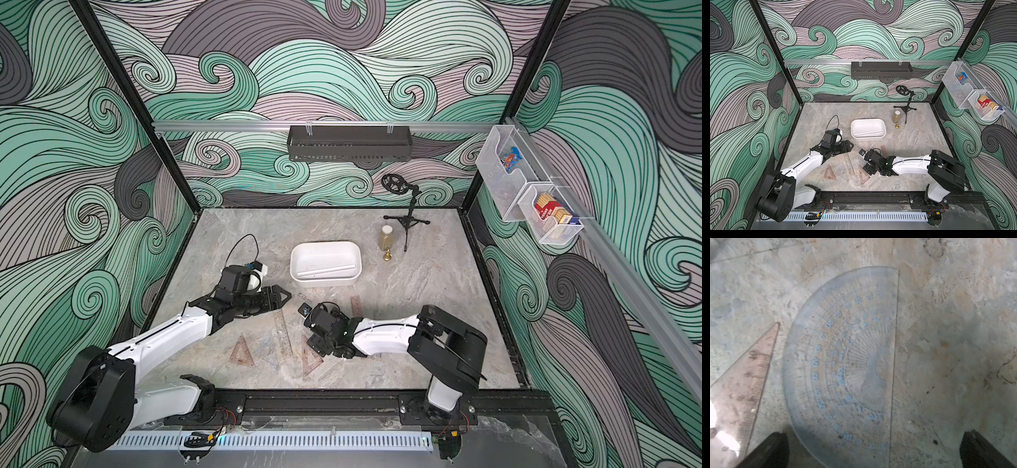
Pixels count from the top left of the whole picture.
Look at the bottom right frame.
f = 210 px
Q: Looking down the gripper's axis, how far ahead of the tips is the flat protractor at (x=842, y=373) (cm)?
A: About 2.4 cm
Q: left/right + up/down from the gripper's centerline to the flat protractor at (x=842, y=373)
Measure in cm.
A: Left 1.6 cm, up 1.8 cm
